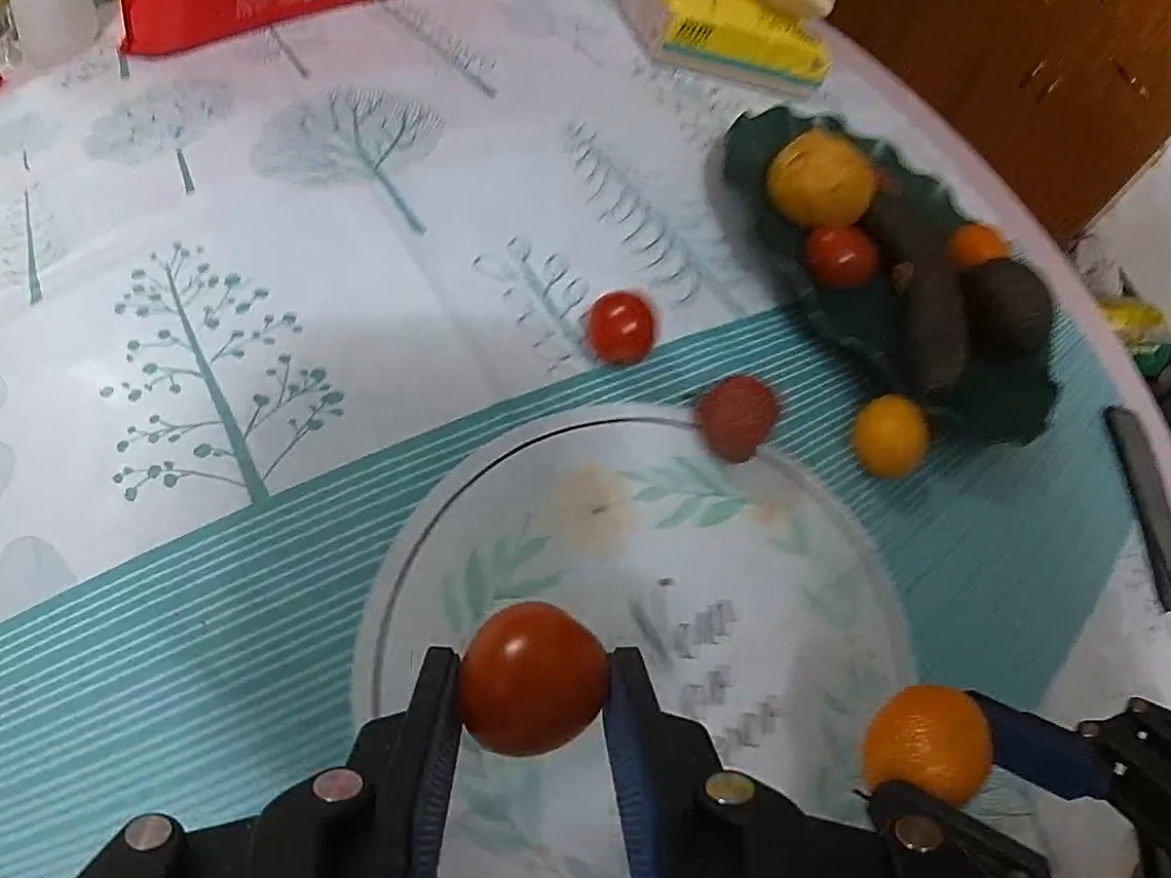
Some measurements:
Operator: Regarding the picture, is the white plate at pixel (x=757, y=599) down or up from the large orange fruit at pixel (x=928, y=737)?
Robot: Up
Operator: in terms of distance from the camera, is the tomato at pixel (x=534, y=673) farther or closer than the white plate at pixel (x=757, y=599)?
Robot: Closer
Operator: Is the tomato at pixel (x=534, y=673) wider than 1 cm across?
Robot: Yep
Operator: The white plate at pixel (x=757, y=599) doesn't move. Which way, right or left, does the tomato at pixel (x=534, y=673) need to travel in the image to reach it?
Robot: Right
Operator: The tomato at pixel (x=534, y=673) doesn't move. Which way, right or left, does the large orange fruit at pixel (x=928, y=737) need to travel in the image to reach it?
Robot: Left
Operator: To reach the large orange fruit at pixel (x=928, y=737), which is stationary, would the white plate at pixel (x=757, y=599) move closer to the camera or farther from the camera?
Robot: Closer
